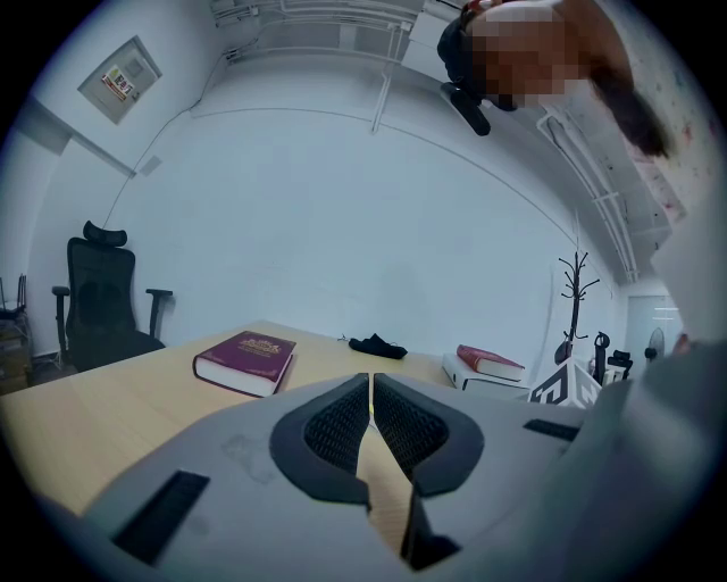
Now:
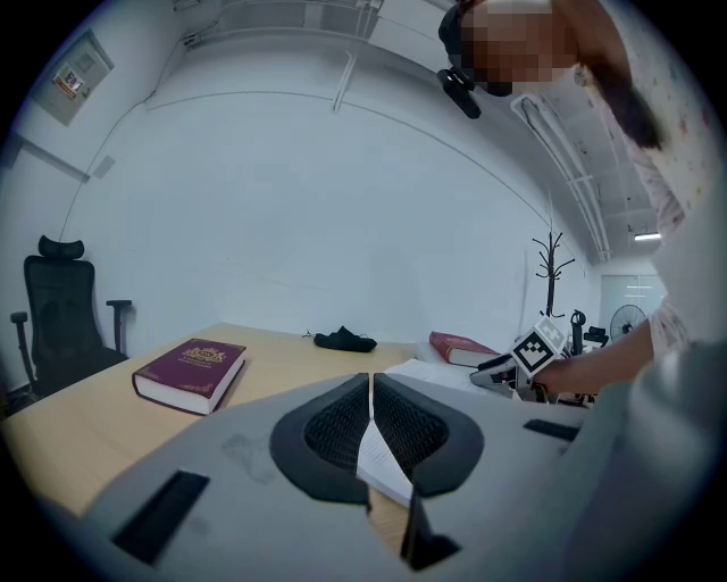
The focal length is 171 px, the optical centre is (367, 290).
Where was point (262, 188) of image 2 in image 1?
[309, 201]
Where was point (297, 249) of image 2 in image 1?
[338, 259]
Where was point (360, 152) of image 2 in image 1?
[398, 173]
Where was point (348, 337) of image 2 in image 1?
[380, 343]
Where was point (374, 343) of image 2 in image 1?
[404, 352]
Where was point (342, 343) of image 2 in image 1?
[375, 349]
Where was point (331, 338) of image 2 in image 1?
[364, 343]
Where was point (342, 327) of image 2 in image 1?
[374, 335]
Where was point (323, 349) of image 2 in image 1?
[358, 352]
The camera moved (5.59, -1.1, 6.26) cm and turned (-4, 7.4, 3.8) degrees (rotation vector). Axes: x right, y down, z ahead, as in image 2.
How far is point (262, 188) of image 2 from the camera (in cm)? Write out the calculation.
Match in image 1: (309, 201)
Lens distortion: too large to triangulate
Estimated depth ≈ 65.6 cm
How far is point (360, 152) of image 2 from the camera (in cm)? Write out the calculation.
Match in image 1: (398, 173)
Lens distortion: too large to triangulate
Estimated depth ≈ 77.8 cm
